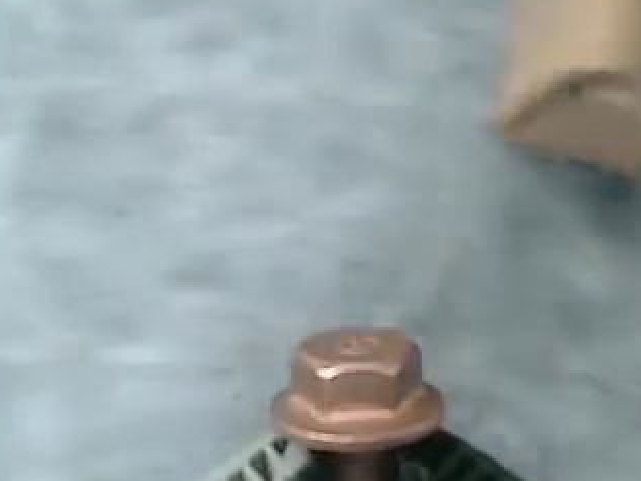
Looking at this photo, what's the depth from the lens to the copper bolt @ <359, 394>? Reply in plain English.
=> I'd say 11 cm.
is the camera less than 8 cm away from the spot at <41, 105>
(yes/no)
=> No.
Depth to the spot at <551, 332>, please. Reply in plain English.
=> Estimated at 14 cm.
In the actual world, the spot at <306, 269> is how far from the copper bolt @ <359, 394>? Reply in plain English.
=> Somewhere around 3 cm.
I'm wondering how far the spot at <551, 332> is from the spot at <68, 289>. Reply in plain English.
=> They're about 7 cm apart.
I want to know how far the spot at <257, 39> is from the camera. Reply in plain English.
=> 14 cm from the camera.
